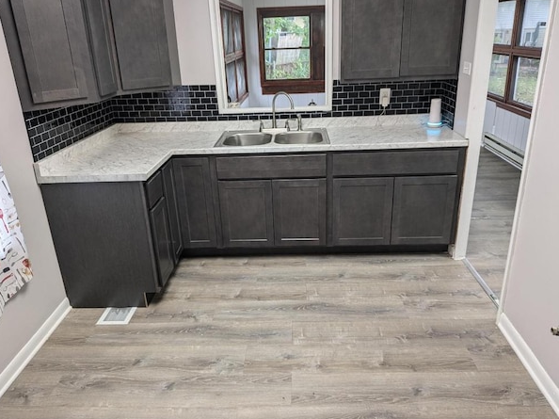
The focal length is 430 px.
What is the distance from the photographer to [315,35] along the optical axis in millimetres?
3485

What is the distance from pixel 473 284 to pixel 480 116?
1070mm

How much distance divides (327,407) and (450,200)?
169 centimetres

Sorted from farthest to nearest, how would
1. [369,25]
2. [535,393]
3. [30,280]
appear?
1. [369,25]
2. [30,280]
3. [535,393]

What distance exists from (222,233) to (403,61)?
5.61ft

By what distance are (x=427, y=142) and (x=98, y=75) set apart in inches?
79.3

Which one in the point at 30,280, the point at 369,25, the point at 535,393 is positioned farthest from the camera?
the point at 369,25

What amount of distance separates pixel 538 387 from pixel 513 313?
39 cm

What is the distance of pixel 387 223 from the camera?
3003 mm

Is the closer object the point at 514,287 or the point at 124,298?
the point at 514,287

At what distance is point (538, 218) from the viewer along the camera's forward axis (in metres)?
1.96

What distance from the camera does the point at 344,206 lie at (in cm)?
298

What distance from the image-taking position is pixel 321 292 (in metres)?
2.73

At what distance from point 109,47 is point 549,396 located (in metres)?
2.83

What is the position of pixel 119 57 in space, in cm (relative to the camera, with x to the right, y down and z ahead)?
(-96, -91, 259)

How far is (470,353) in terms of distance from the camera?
2.15 m

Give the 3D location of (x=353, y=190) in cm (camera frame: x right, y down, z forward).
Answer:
(50, -13, 292)

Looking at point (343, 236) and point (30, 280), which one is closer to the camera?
point (30, 280)

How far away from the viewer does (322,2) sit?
327 centimetres

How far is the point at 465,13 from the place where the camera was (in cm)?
273

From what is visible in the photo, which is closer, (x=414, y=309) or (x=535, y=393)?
(x=535, y=393)

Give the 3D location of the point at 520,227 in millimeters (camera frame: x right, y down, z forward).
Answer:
(1182, 87, 2107)

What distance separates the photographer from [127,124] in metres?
3.37
